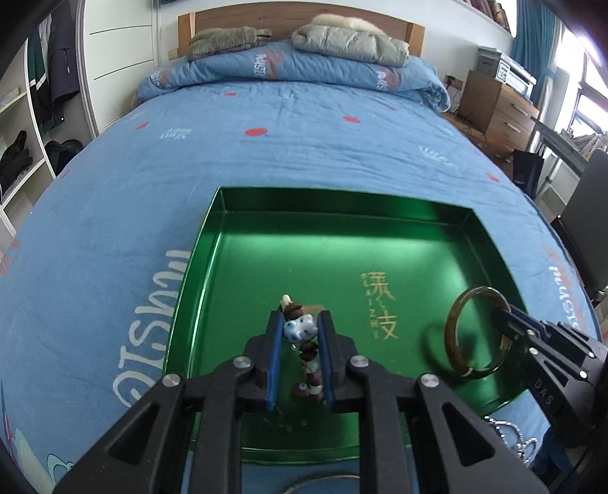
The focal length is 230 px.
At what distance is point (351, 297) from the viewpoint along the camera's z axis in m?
0.18

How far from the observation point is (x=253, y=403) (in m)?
0.06

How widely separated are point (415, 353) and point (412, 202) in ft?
0.51

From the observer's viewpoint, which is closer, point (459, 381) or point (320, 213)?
point (459, 381)

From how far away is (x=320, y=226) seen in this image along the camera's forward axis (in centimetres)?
22.9

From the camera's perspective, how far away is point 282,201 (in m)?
0.23

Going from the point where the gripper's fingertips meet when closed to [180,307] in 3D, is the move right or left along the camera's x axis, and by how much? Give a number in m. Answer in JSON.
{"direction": "left", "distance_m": 0.078}

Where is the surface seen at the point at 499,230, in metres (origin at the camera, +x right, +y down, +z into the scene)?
(0.319, -0.042, 0.272)

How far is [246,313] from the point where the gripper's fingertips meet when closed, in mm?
55

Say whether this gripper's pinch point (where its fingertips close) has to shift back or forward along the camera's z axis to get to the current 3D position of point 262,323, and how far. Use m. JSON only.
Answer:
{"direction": "forward", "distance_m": 0.033}

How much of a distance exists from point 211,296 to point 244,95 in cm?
70.9

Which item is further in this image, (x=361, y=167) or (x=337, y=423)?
(x=361, y=167)

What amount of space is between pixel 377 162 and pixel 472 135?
1300mm

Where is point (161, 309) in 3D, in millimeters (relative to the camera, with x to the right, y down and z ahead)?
(-113, 43, 162)

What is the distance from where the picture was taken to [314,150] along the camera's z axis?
34.9 cm

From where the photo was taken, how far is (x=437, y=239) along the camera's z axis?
23.2 centimetres

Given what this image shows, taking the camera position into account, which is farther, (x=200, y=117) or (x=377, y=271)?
(x=200, y=117)

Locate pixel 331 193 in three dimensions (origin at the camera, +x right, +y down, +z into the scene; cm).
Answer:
(3.0, -6.1, 22.2)

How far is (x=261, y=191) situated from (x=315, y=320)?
0.15 meters

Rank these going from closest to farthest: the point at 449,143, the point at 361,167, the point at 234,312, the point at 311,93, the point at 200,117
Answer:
the point at 234,312 < the point at 361,167 < the point at 200,117 < the point at 449,143 < the point at 311,93

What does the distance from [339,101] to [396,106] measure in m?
0.29

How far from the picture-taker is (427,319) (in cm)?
17.2

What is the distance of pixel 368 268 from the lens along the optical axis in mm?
201

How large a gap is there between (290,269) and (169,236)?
0.428 feet

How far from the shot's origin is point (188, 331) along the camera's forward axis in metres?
0.14

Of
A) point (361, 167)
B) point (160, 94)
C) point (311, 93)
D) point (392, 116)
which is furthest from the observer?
point (160, 94)

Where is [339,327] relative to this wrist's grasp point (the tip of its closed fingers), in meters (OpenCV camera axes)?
(0.029, 0.018, 0.035)
